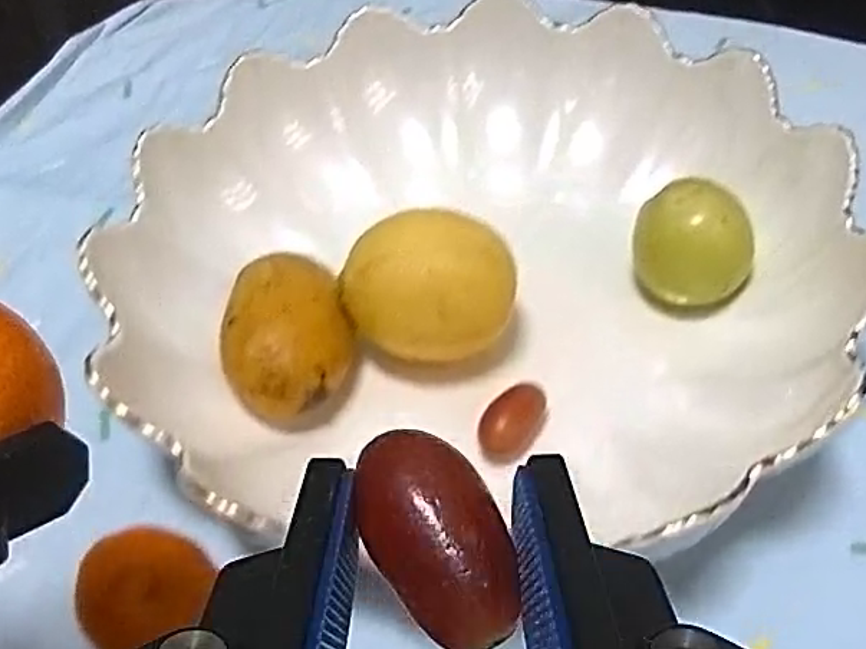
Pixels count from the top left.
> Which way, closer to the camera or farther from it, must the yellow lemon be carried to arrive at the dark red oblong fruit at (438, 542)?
closer
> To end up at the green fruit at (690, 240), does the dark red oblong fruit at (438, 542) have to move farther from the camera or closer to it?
farther
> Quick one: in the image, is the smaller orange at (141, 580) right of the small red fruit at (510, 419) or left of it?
left
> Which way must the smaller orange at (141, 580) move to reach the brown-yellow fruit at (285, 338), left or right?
right
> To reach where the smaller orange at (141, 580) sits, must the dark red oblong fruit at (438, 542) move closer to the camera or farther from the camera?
farther
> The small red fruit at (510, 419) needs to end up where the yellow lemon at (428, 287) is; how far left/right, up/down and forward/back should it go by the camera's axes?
left 2.7 centimeters, up 4.4 centimeters and forward 0.4 centimeters
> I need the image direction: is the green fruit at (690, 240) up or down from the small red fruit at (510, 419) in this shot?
up
